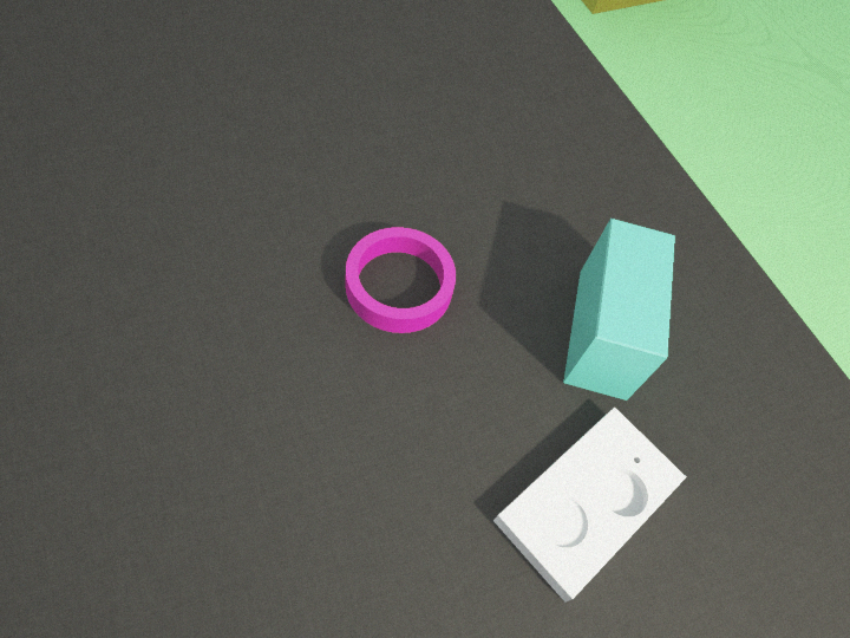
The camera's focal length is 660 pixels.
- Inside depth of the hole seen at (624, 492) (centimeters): 0.9
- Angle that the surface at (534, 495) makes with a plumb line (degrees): 90
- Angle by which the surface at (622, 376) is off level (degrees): 90
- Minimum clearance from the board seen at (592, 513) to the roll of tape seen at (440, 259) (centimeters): 15.7
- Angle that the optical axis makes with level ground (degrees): 59
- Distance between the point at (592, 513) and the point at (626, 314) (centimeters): 15.3
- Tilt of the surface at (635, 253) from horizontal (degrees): 0
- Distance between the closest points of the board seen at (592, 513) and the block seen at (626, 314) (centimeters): 1.8
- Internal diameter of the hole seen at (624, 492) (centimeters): 3.8
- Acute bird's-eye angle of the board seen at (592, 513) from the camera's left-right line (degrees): 41
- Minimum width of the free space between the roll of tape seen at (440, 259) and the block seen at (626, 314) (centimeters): 11.2
